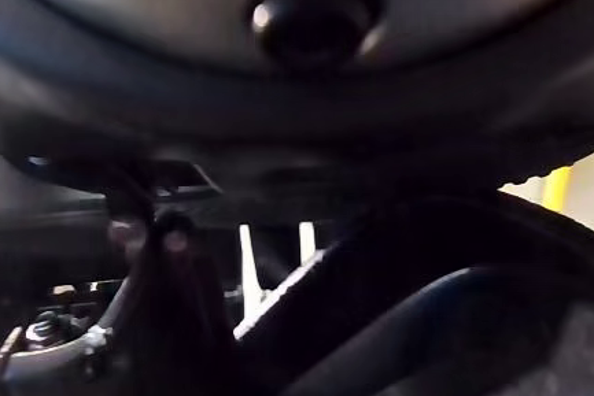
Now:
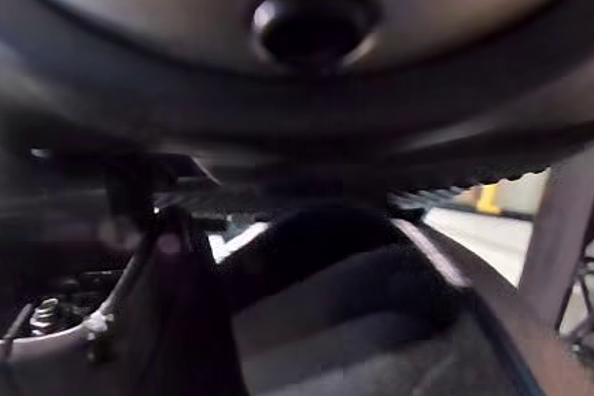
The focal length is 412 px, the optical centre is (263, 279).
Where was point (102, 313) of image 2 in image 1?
moved
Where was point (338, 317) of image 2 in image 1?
moved
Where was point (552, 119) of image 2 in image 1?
on the gripper
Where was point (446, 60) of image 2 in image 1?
on the gripper
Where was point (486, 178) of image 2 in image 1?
on the gripper
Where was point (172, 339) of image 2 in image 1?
on the gripper
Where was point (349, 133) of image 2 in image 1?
on the gripper
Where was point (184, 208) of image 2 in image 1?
on the gripper
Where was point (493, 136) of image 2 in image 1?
on the gripper
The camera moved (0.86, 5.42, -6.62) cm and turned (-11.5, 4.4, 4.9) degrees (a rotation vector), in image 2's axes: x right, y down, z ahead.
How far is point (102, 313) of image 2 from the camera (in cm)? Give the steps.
In image 1: it moved, so can't triangulate
Depth ≈ 5.3 cm
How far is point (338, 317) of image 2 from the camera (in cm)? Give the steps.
In image 1: it moved, so can't triangulate
Depth ≈ 9.1 cm
